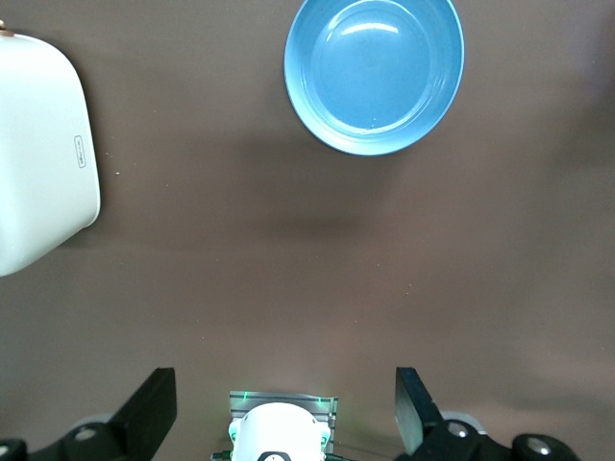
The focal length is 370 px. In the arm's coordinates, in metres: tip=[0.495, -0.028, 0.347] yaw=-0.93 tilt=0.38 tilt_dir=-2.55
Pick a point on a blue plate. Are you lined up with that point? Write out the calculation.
Blue plate: at (375, 66)
Going straight down, the gripper lands at: (307, 157)
Offset right in the picture: about 0.081 m
Offset up in the picture: about 0.107 m
Picture right, in the arm's axes = (cos(yaw), sin(yaw)) = (cos(-0.93), sin(-0.93)) = (0.598, -0.802)
Picture up, in the arm's axes = (-sin(yaw), cos(yaw)) = (0.802, 0.598)
Move = offset right * picture right + offset up * picture up = 0.081 * (0.598, -0.802) + 0.107 * (0.802, 0.598) = (0.134, -0.001) m
Target = tip + move = (0.495, -0.028) + (0.134, -0.001) = (0.629, -0.029) m
Distance to move = sqrt(0.134^2 + (-0.001)^2) = 0.134 m
Lined up (within 0.02 m)? 0.134 >= 0.02, so no
